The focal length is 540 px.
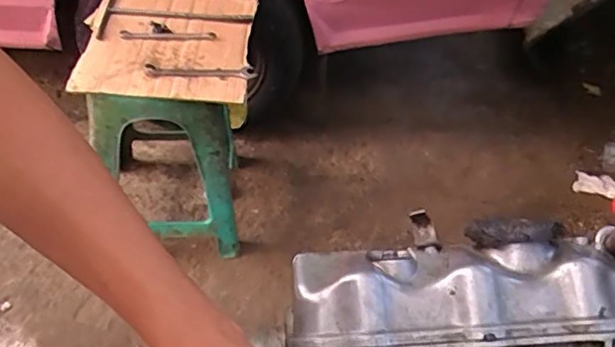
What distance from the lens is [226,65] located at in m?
1.012

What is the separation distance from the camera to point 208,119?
1009 millimetres

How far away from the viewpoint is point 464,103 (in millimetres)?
1661

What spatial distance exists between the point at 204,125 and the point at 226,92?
88 mm

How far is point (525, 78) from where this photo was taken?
1719 millimetres

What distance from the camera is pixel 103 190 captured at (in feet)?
1.030

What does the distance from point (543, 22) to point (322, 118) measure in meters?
0.735

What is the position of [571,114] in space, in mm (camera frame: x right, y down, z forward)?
(814, -181, 1672)

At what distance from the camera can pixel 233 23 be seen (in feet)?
3.583

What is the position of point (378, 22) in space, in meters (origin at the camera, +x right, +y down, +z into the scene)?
(0.159, -0.336, 1.206)

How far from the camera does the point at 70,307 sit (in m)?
1.153

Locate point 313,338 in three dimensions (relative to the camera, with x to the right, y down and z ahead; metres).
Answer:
(0.004, 0.101, 0.332)

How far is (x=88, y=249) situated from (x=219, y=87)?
0.703 m

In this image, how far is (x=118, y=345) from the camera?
1.126 m

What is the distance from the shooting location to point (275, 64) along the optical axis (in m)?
1.357

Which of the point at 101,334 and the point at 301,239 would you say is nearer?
the point at 101,334

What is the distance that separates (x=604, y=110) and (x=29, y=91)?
6.146 feet

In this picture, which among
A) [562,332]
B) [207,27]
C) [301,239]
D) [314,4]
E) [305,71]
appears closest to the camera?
[562,332]

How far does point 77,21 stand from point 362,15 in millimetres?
624

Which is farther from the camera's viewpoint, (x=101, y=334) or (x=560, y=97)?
(x=560, y=97)

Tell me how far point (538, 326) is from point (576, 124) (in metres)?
1.495

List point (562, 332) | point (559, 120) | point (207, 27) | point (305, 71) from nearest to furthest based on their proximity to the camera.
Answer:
point (562, 332), point (207, 27), point (305, 71), point (559, 120)

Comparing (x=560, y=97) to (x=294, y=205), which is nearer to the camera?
(x=294, y=205)
